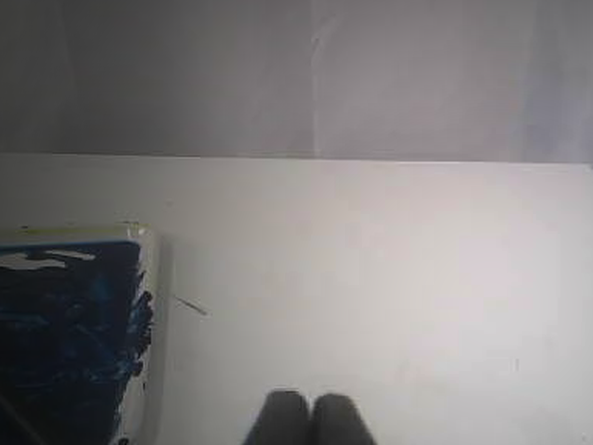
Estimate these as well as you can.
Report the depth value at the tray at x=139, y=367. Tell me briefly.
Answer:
The tray at x=139, y=367 is at a depth of 45.5 cm.
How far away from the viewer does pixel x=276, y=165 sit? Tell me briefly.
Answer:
Pixel x=276, y=165 sits 75.1 cm from the camera.
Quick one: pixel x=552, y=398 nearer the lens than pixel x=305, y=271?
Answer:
Yes.
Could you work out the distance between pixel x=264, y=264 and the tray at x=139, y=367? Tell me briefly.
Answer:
The estimated distance from the tray at x=139, y=367 to pixel x=264, y=264 is 15.5 cm.
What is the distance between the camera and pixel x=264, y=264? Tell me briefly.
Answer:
Pixel x=264, y=264 lies at roughly 58.3 cm from the camera.
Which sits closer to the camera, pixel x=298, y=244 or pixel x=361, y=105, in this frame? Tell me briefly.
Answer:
Of pixel x=361, y=105 and pixel x=298, y=244, the one nearer the lens is pixel x=298, y=244.
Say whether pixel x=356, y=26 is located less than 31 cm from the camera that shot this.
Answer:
No.
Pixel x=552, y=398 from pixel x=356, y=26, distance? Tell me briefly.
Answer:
Pixel x=356, y=26 lies at a distance from pixel x=552, y=398 of about 42.0 cm.
